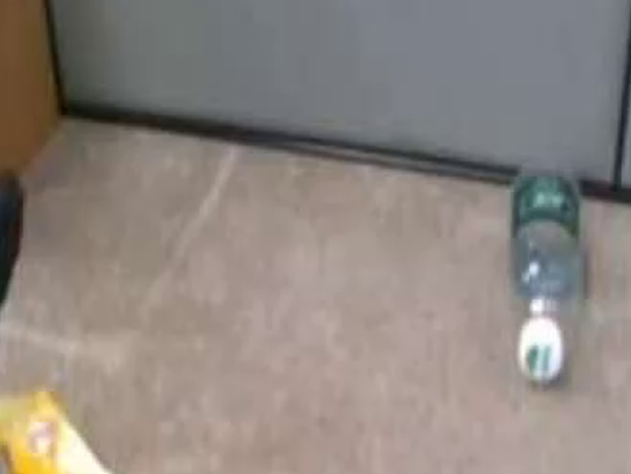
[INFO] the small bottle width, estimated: 5.4 cm
